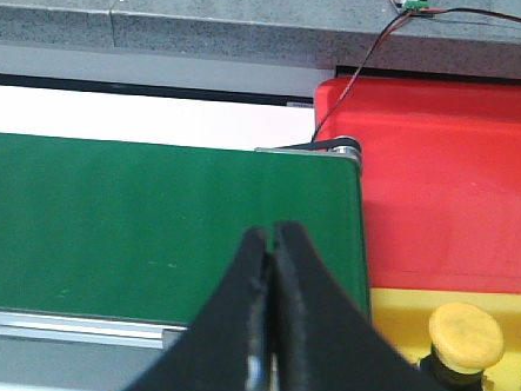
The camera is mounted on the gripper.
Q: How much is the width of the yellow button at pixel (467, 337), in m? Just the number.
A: 0.036
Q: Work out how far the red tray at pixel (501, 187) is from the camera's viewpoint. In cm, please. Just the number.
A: 50.7
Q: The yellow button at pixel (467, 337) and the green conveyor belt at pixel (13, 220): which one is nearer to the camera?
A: yellow button
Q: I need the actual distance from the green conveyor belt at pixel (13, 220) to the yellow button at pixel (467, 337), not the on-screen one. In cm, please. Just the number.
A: 27.2
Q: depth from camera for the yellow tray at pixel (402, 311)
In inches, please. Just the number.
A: 14.5
